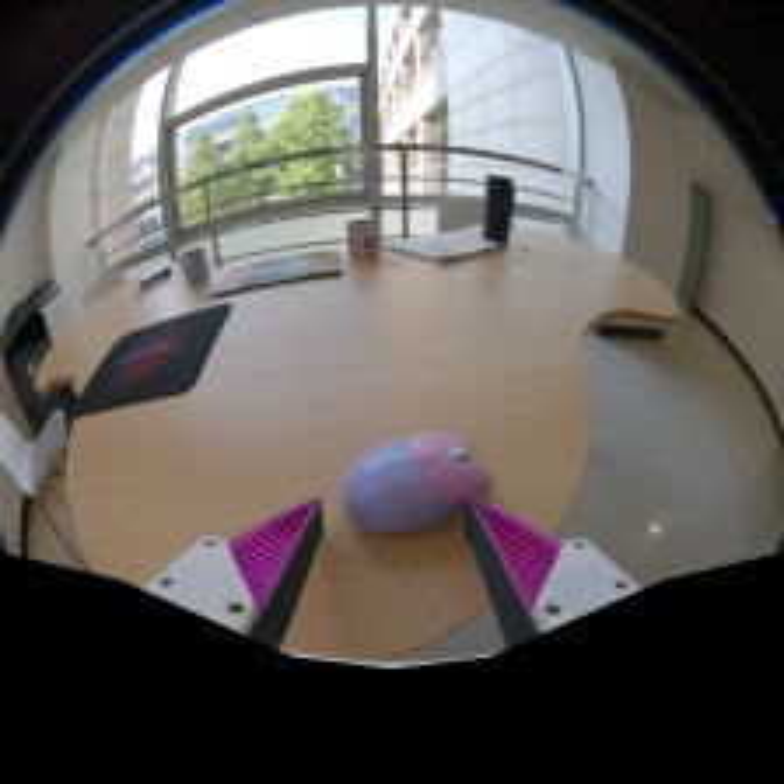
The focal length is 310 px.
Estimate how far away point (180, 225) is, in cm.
157.9
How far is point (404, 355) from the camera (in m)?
0.338
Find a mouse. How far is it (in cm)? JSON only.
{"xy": [411, 484], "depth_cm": 17.3}
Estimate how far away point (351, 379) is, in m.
0.307
